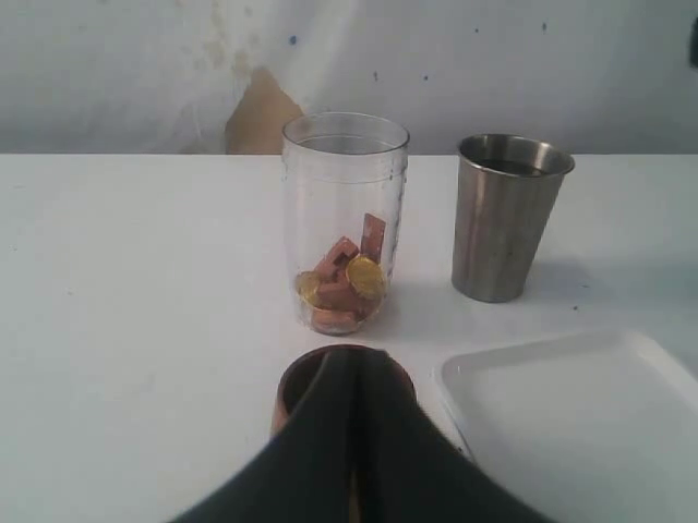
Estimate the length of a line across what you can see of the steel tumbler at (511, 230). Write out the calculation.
True size ≈ 14.2 cm
Edges: (509, 300), (516, 135)
Size in pixels = √((516 − 509)² + (300 − 135)²) = 165 px
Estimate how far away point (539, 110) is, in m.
0.787
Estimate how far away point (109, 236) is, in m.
0.525
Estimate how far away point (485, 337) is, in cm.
41.6
